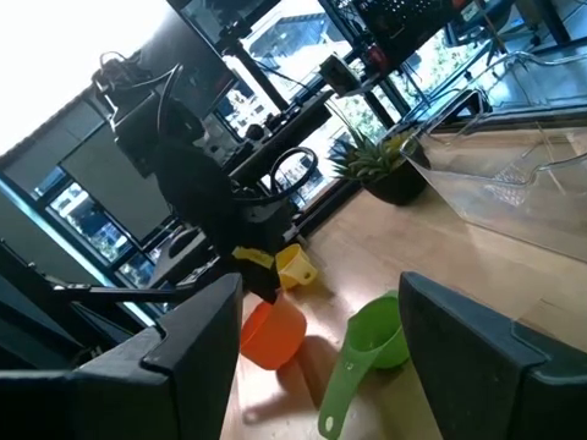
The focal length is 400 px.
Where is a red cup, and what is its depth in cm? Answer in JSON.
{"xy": [275, 324], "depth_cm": 45.6}
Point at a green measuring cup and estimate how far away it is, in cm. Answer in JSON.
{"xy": [376, 356], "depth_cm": 32.6}
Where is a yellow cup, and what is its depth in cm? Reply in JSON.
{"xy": [297, 273], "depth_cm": 57.0}
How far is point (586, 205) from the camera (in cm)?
27.5
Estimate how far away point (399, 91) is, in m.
3.235
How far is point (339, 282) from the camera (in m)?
0.536
